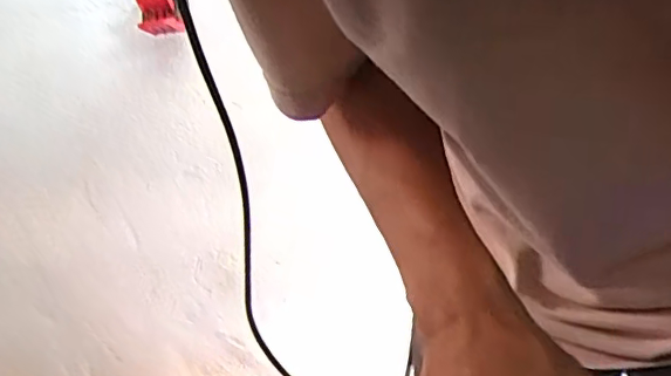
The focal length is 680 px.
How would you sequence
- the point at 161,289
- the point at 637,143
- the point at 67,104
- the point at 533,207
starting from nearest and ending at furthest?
the point at 637,143
the point at 533,207
the point at 67,104
the point at 161,289

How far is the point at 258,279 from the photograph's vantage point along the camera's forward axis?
5.286 ft

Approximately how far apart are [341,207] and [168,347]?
57.8 cm

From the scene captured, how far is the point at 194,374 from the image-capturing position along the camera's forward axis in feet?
5.65

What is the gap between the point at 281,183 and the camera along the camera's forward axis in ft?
5.35

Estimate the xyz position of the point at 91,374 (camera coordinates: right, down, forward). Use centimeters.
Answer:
(-64.2, 49.1, 175.5)

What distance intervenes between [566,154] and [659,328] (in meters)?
0.20

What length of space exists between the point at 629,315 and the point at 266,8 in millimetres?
305

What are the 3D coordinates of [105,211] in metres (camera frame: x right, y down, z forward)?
(-0.550, 0.056, 1.602)

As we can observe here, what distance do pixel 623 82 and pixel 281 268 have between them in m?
1.41

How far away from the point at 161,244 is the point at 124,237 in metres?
0.10

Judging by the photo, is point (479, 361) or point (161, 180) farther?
point (161, 180)

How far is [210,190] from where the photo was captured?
161.3cm

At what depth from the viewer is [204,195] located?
161.5 centimetres

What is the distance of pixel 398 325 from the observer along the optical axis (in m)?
1.77

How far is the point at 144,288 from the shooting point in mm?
1713

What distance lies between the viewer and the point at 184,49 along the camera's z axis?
5.069ft

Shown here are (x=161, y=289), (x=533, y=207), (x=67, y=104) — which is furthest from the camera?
(x=161, y=289)

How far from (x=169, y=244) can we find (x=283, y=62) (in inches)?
52.51

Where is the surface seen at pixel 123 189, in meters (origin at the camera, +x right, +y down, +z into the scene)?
(-0.507, 0.003, 1.603)

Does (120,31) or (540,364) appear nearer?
(540,364)

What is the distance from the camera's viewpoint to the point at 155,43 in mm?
1507

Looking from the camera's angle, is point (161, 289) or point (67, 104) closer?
point (67, 104)
